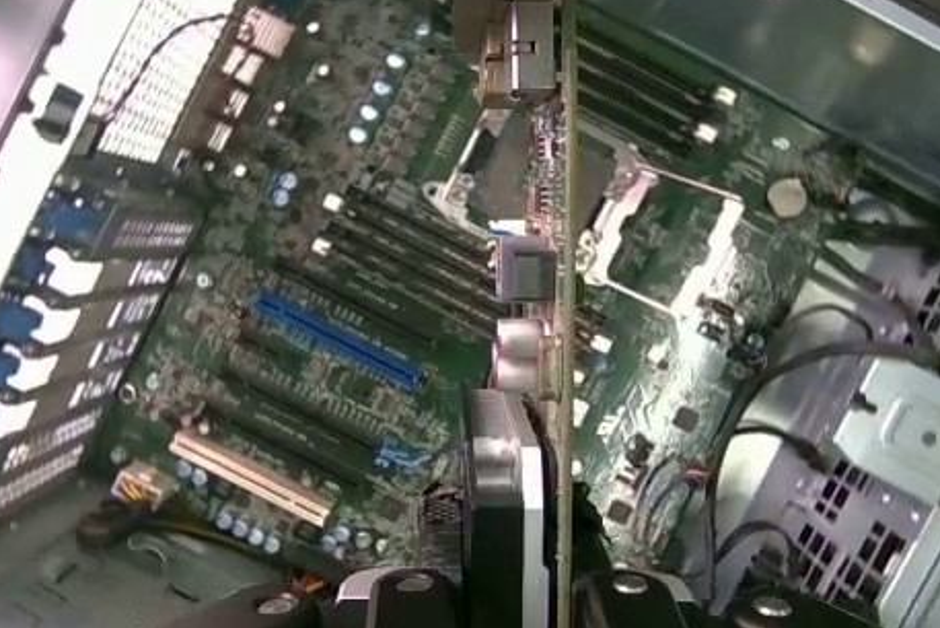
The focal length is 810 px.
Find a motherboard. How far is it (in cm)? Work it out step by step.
Pixel: (363, 258)
Edge pixels: (306, 566), (587, 9)
Span in pixels = √((587 - 306)² + (566 - 9)²) = 624 px
Actual span ≈ 31.4 cm
Distance = focal length × actual span / span in pixels = 810 × 31.4 / 624 = 40.8 cm
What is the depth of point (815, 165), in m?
0.408
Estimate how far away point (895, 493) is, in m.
0.364
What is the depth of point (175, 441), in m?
0.400
